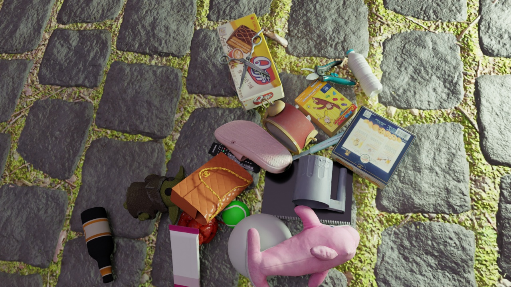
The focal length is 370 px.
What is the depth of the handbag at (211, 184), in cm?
84.8
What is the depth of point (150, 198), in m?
0.854
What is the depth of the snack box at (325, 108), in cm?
91.6
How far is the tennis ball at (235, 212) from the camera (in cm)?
86.0
